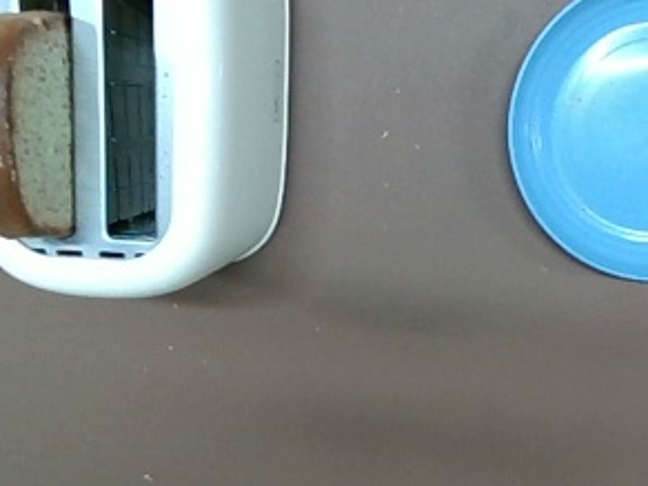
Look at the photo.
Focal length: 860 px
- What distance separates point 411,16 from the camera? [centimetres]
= 56.4
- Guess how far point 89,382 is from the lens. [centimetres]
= 64.1
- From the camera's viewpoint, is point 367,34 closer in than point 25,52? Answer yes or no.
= no
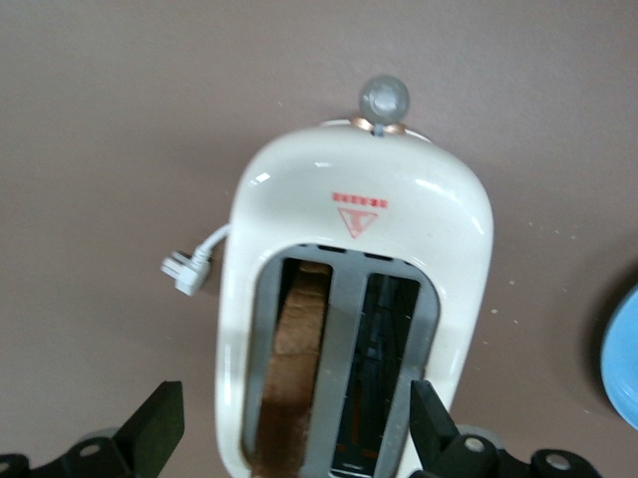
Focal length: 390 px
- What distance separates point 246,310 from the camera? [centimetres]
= 19.3
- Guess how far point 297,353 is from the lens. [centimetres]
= 19.3
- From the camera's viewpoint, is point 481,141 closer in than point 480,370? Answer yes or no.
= yes
